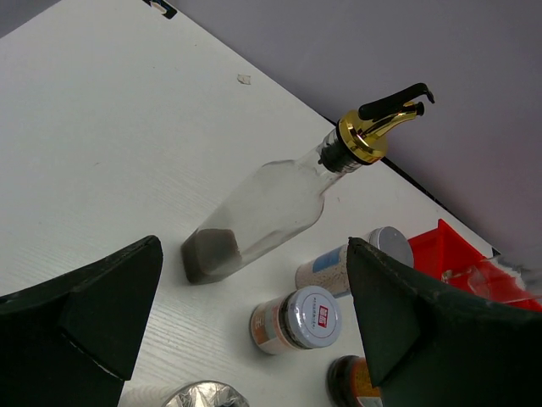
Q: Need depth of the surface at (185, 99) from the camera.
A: 49.3 cm
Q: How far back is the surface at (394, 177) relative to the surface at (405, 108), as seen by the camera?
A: 52.4 cm
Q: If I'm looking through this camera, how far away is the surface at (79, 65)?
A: 42.3 cm
